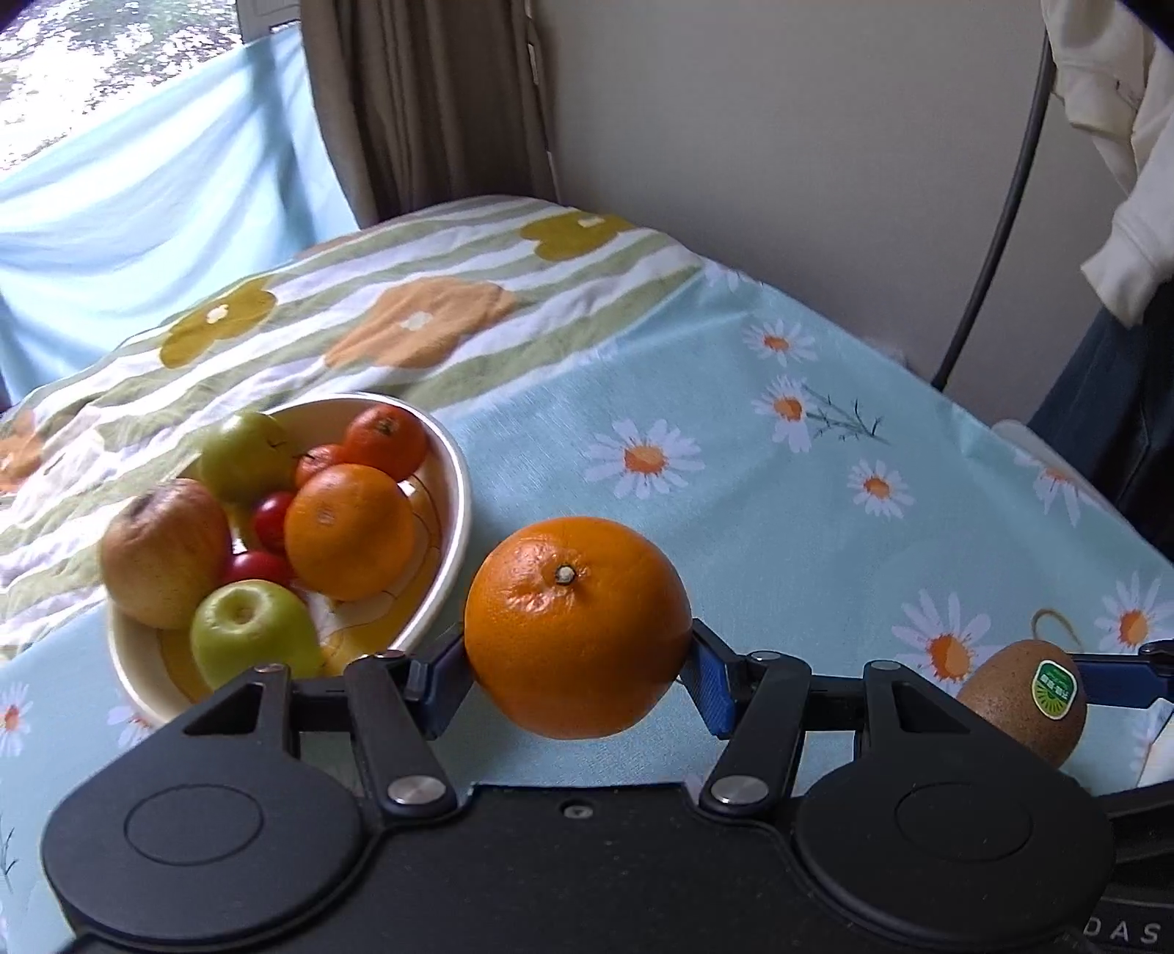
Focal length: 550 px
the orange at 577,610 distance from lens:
11.7 cm
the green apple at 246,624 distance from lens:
16.8 cm
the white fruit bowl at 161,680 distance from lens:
18.6 cm
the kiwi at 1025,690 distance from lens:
11.8 cm
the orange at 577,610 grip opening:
5.4 cm
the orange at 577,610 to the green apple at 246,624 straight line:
13.1 cm
